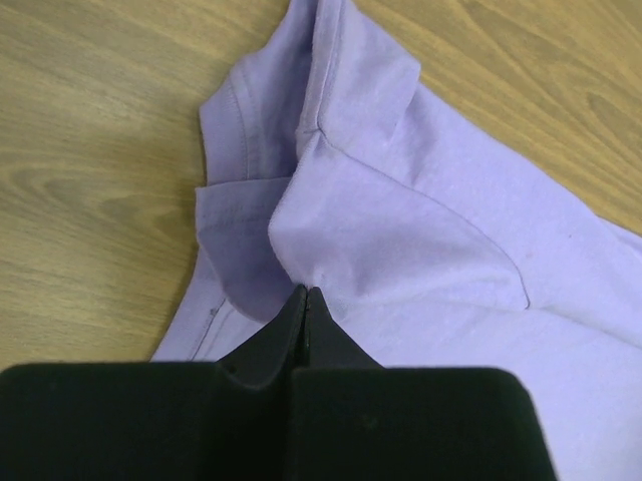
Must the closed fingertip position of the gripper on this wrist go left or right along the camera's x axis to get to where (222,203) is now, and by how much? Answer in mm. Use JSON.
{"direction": "left", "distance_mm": 42}

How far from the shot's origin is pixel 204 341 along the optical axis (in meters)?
0.20

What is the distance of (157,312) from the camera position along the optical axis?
0.19m

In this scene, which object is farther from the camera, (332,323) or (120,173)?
(120,173)

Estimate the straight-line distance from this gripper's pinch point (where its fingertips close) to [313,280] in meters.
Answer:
0.04

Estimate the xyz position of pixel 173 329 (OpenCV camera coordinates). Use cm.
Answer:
(-7.5, 4.2, 19.6)

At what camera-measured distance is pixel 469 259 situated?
0.24 m

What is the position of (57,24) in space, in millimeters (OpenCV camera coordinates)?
(-105, -87, 153)

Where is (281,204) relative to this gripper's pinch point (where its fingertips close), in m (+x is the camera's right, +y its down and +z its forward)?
(-0.013, -0.038, 0.035)

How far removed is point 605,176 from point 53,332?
0.37m

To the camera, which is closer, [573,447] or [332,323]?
[332,323]

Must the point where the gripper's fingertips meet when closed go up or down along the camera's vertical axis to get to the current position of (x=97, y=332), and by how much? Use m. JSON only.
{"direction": "down", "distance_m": 0.022}

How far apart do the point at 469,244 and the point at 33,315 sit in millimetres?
234

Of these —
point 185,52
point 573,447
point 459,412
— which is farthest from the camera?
point 573,447

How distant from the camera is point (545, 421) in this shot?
333mm

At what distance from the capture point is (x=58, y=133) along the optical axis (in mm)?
161

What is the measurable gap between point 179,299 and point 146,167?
0.213ft

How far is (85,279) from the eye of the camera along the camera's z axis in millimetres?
177

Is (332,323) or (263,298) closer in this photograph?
(332,323)

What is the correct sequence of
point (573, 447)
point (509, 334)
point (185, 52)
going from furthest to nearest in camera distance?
1. point (573, 447)
2. point (509, 334)
3. point (185, 52)

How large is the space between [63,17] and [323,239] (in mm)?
144

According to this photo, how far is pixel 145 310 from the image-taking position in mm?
190

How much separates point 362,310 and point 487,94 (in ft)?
0.49

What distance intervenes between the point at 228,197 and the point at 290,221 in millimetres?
32

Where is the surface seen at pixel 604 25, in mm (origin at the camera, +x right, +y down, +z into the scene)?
(188, -147, 260)

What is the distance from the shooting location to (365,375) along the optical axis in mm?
33

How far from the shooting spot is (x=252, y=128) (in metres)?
0.18
